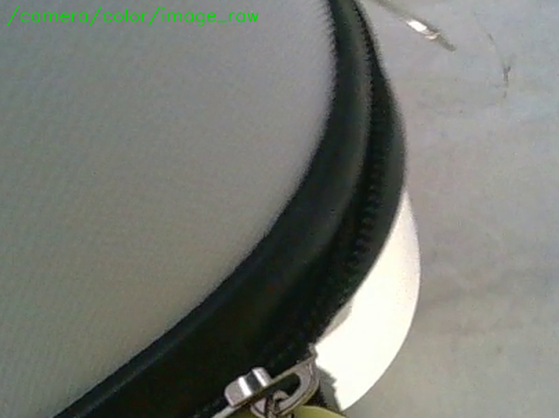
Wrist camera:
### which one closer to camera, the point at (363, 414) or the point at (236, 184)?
the point at (236, 184)

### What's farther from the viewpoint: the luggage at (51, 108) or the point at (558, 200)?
the point at (558, 200)

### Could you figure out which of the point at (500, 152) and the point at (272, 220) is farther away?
the point at (500, 152)

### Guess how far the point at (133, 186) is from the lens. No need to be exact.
67 millimetres

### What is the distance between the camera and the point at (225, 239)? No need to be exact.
77 millimetres

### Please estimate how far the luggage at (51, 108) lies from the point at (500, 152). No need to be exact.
175 millimetres

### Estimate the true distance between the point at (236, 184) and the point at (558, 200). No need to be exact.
145 millimetres

